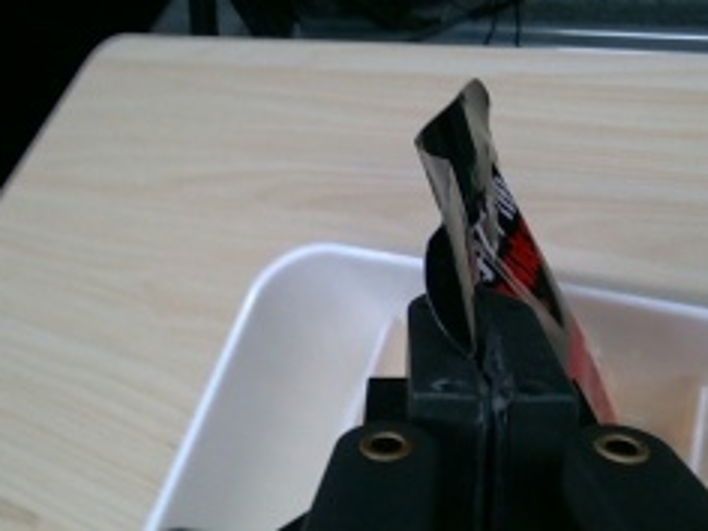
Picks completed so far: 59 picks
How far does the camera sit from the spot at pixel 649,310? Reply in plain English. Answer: About 175 millimetres from the camera.
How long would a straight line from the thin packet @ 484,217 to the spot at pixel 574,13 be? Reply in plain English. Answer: Roughly 1194 millimetres.
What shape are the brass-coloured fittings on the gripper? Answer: Round, like rings
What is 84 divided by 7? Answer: 12
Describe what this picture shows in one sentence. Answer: A black gripper pinches a thin, crumpled packet with black and red printing above a white container on a light wood-grain table.
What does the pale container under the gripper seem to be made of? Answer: It seems to be made of white plastic.
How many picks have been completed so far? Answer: 59 picks have been completed so far.
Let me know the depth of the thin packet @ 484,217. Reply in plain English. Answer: Somewhere near 107 millimetres.
